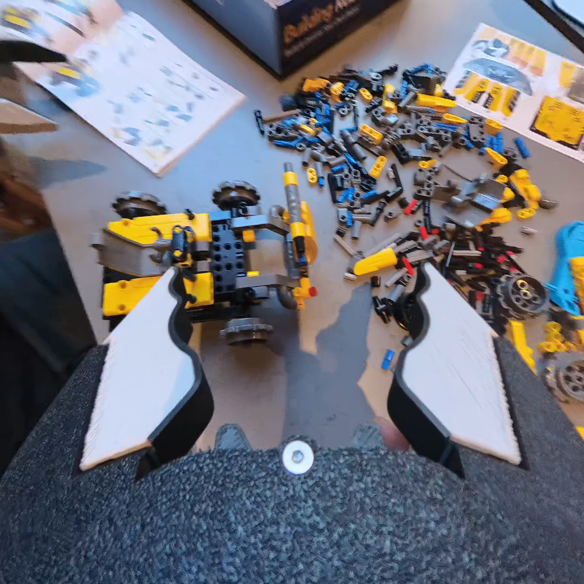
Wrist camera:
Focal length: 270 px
Q: Could you tell me how far apart the sticker sheet near <540, 106> and the point at <292, 103> really are?
1) 26.2 centimetres 2) 17.0 centimetres
A: 1
Q: What's the depth to the sticker sheet near <540, 106>?
1) 26.8 centimetres 2) 17.5 centimetres
A: 1
Q: How much more depth does the point at <130, 159> have than the point at <435, 460>?
1) 12.8 centimetres 2) 48.5 centimetres 3) 31.1 centimetres 4) 20.0 centimetres
A: 4
Q: How big is the depth gap between the point at <310, 194> and the point at <245, 564>?
1) 20.9 centimetres 2) 36.3 centimetres
A: 1
Q: From the camera, how far is the point at <292, 103>?
1) 53.7 centimetres 2) 107.6 centimetres 3) 26.8 centimetres 4) 215.5 centimetres
A: 3
